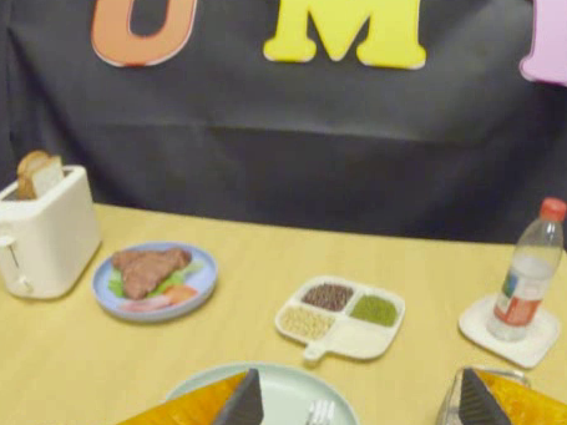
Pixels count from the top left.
Prompt: How much is the distance from the point at (293, 318) to the white toaster at (41, 241), in inches?
Response: The vector from the point at (293, 318) to the white toaster at (41, 241) has a length of 14.9 inches.

Prompt: Given 30 inches, is the white toaster at (41, 241) nearer the camera than that?
Response: Yes

Prompt: Depth estimate for the divided white dish at (340, 318), please. (Unit: inches)
Response: The divided white dish at (340, 318) has a depth from the camera of 20.7 inches.

Prompt: Tell me the distance between the point at (135, 409) and the red cap at (555, 210). (Unit: inches)
Response: The segment joining the point at (135, 409) and the red cap at (555, 210) has a length of 21.5 inches.

Prompt: Find the depth of the point at (514, 178). (Unit: inches)
Response: The z-distance from the camera to the point at (514, 178) is 30.9 inches.

